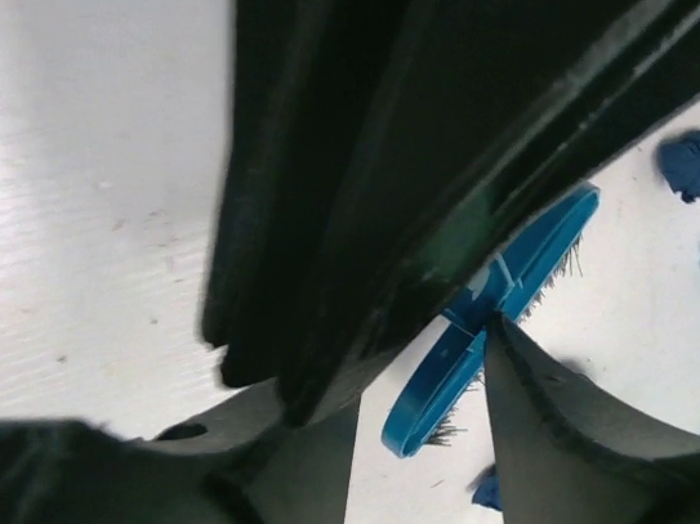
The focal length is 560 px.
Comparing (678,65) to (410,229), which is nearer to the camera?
(410,229)

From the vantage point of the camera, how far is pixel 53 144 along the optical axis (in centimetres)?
16.2

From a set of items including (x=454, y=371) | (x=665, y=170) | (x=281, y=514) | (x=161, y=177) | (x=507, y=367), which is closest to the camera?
(x=281, y=514)

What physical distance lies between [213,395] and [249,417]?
0.140 metres

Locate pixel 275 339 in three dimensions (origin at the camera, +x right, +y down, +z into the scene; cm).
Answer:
(-0.9, 0.9, 6.7)

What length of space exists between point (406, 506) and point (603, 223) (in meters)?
0.171

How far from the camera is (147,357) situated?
19.8cm

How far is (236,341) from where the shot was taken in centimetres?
6.8

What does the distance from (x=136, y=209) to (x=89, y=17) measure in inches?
2.10

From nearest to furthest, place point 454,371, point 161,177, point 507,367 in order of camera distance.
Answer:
point 507,367
point 454,371
point 161,177

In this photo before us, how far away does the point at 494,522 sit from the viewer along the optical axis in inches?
12.28

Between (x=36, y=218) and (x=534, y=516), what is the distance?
0.509 ft

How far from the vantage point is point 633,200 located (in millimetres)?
240

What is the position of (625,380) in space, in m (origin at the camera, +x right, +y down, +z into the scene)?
(0.158, 0.068, 0.298)

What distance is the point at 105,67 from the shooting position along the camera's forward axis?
0.516ft

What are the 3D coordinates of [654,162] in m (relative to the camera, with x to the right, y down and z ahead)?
(0.138, -0.045, 0.234)

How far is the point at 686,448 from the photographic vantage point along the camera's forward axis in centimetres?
5.7

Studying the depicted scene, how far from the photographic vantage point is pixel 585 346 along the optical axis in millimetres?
273

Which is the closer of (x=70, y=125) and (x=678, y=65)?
(x=678, y=65)

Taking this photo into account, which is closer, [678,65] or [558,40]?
[558,40]

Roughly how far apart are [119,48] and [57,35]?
1.4cm

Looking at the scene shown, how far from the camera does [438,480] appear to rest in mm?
279

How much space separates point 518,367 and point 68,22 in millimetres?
140
